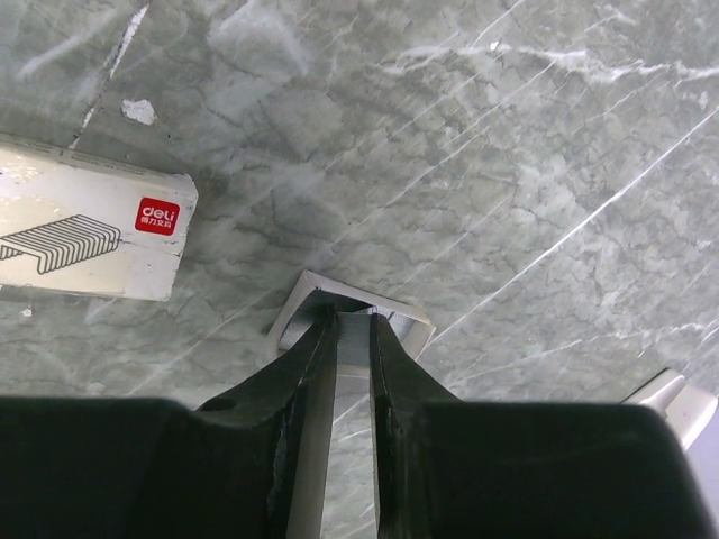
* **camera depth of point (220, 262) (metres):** 0.133
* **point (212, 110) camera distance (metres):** 0.112
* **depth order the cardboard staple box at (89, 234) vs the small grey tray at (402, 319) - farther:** small grey tray
